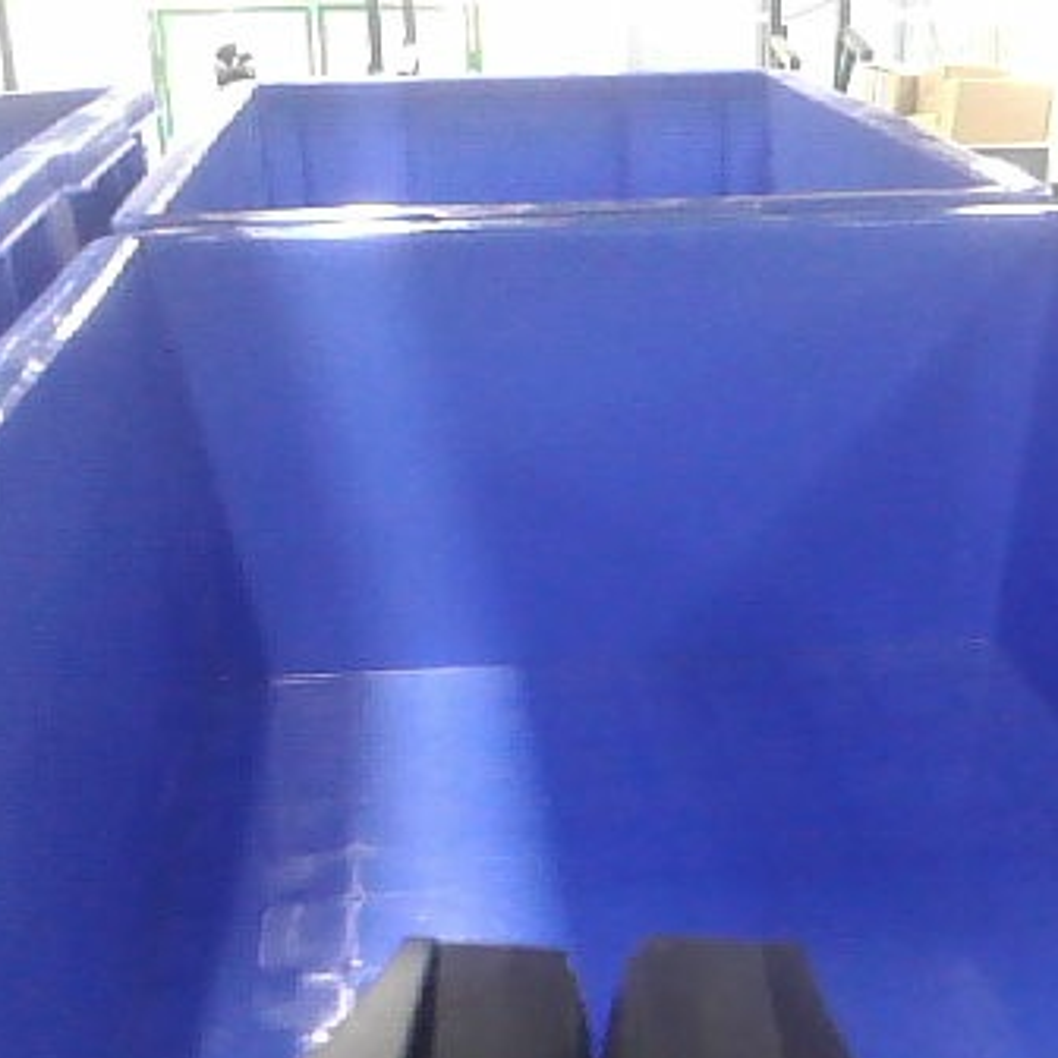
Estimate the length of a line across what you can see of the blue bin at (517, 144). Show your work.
Real size: about 33.3 cm
Edges: (169, 157), (918, 131)
Size in pixels = sqrt((918 - 169)^2 + (157 - 131)^2) = 749 px
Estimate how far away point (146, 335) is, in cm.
50.8
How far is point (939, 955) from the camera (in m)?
0.433
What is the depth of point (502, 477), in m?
0.572
